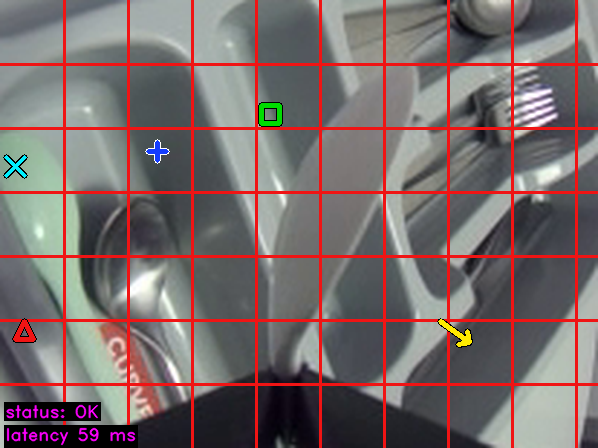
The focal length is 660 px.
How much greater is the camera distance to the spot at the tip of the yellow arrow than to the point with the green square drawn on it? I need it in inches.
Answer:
approx. 3.3 in
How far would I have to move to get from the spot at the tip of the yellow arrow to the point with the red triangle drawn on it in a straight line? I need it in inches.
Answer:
approx. 8.6 in
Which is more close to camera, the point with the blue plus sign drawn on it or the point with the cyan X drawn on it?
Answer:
the point with the cyan X drawn on it
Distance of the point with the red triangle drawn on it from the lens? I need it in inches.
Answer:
approx. 5.3 in
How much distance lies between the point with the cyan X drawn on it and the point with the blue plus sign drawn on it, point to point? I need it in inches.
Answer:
approx. 1.7 in
